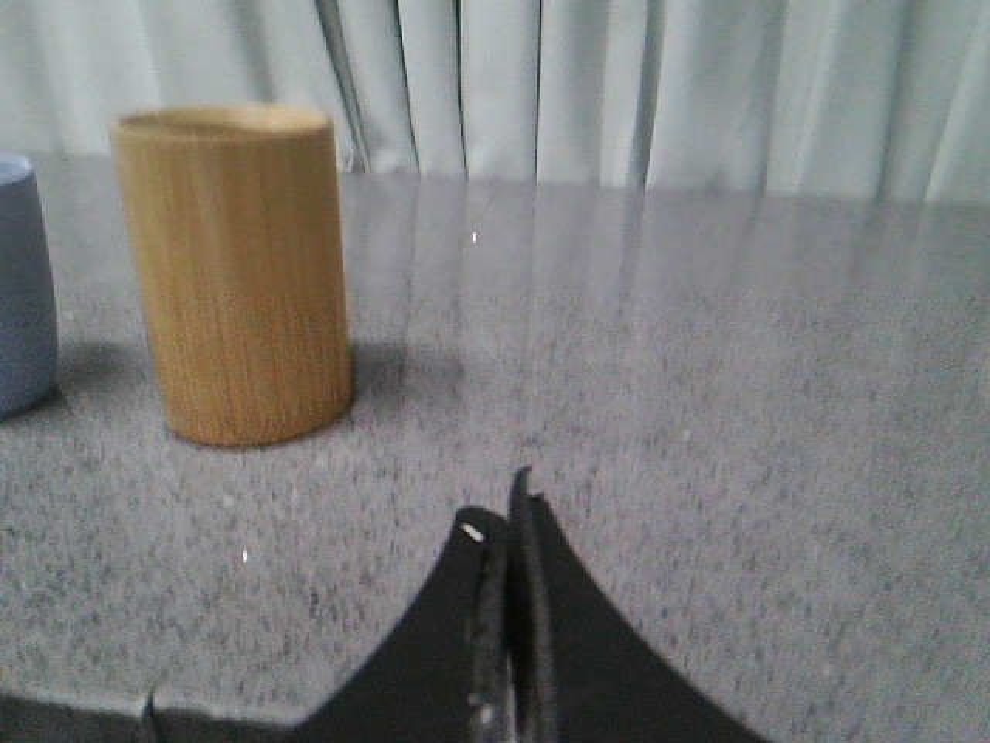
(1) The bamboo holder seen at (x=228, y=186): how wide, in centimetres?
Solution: It measures about 7.5 centimetres.
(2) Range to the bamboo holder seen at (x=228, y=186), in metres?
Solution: 0.266 metres or so.
